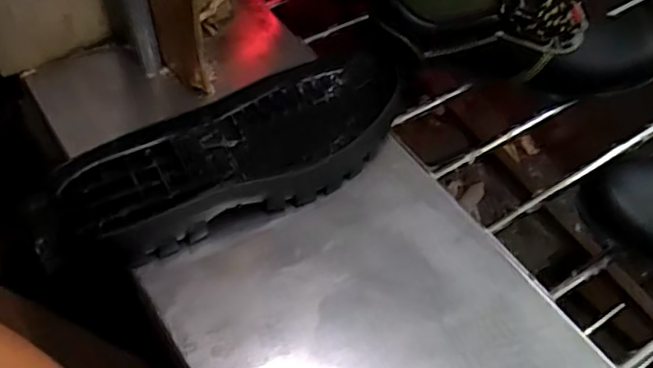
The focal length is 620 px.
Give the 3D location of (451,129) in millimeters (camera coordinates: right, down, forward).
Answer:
(180, -79, 890)

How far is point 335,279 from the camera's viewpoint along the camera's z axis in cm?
44.2

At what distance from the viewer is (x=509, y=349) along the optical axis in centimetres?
41.8

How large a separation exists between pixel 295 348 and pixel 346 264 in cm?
7.3

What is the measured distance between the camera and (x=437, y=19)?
21.96 inches

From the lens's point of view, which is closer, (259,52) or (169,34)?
(169,34)

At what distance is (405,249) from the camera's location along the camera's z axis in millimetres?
461

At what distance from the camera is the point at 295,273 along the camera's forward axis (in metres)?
0.44

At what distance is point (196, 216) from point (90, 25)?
0.23 metres

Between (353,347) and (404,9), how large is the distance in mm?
313

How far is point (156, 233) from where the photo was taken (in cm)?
43.0

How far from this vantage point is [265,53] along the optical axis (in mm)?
615

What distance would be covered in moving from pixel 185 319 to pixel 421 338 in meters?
0.16

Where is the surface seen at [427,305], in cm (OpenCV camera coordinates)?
(7.1, 8.5, 43.2)

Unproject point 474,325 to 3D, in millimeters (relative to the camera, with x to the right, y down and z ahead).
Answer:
(102, 98, 426)

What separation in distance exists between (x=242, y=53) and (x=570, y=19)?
0.31m

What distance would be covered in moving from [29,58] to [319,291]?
33.3 cm

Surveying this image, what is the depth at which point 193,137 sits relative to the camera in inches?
19.38

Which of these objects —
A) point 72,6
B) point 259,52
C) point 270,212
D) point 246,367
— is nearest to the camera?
point 246,367

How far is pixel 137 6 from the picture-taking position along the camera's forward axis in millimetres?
506

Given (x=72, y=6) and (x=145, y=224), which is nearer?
(x=145, y=224)

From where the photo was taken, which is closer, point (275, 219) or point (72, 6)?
point (275, 219)

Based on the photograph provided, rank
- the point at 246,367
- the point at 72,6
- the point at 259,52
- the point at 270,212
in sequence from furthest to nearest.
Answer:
the point at 259,52 > the point at 72,6 > the point at 270,212 > the point at 246,367
